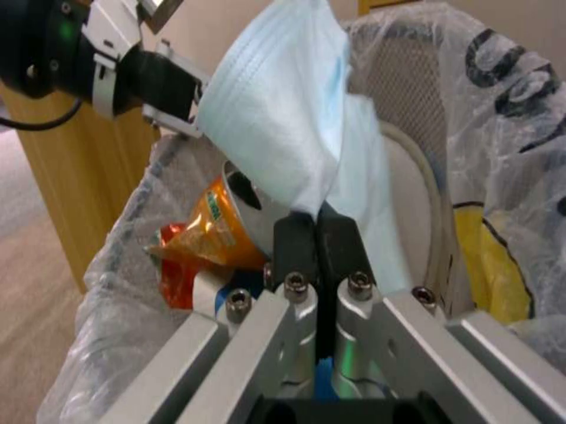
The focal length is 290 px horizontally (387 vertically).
The spot at (334, 152) is at a depth of 13.2 cm.
The spot at (312, 96) has a depth from the camera of 13.0 cm.
The distance from the spot at (309, 40) to the spot at (334, 152) is 4.0 cm.
The photo places the spot at (94, 56) at a depth of 24.8 cm.
The spot at (193, 94) lies at roughly 28.6 cm from the camera.
